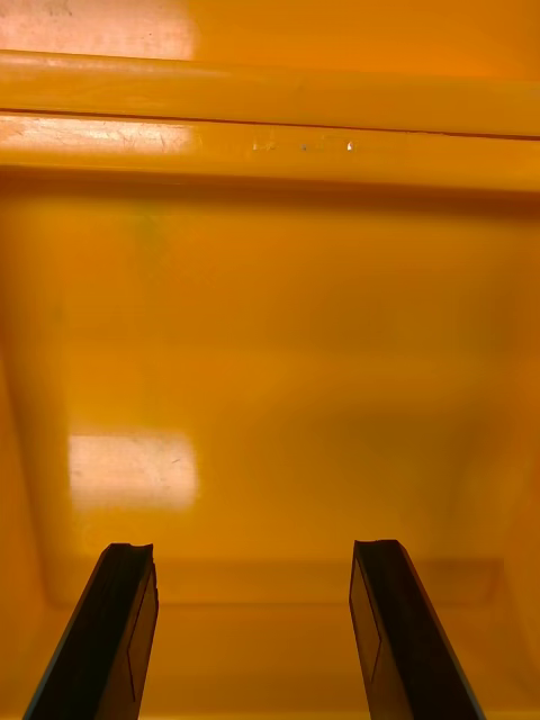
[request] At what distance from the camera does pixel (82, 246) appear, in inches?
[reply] Depth: 8.2 inches.
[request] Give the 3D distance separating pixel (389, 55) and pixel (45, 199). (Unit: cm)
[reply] It's about 16.3 centimetres.
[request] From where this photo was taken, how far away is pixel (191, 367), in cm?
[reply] It's roughly 23.2 centimetres from the lens.
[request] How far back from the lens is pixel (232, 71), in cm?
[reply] It's about 12.8 centimetres away.
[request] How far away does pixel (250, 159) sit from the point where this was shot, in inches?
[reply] 5.4 inches or so.
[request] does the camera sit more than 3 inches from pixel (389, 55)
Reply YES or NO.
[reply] YES
